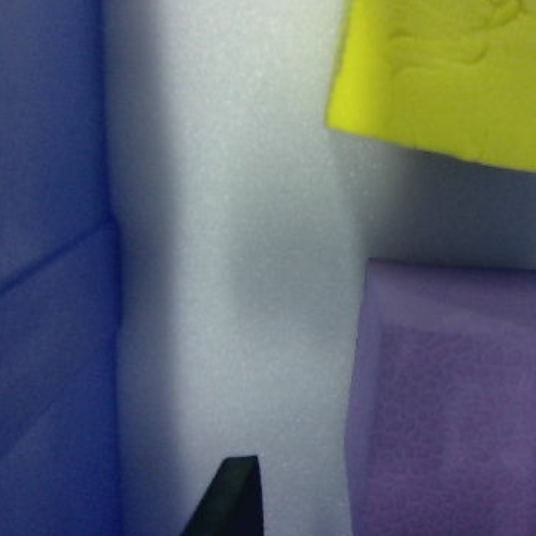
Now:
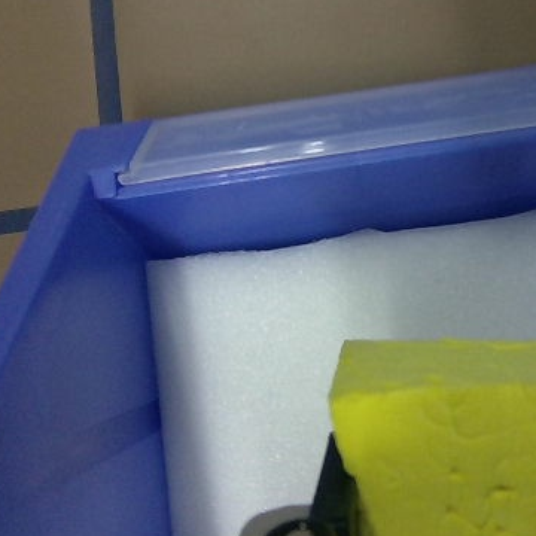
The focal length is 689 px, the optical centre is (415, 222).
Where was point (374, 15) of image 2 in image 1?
out of view
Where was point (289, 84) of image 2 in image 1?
out of view
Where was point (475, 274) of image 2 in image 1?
out of view
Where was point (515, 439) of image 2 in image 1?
moved
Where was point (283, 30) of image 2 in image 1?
out of view
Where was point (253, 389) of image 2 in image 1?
out of view
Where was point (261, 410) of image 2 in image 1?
out of view
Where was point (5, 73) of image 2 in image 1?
out of view
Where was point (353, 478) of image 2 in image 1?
on the gripper
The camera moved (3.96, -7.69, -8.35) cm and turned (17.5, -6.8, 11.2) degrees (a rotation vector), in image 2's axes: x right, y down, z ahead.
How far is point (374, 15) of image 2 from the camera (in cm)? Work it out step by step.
Same point in image 1: out of view, so can't triangulate
Estimated depth: about 32.8 cm
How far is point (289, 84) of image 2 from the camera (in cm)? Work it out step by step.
Same point in image 1: out of view, so can't triangulate
Estimated depth: about 32.7 cm
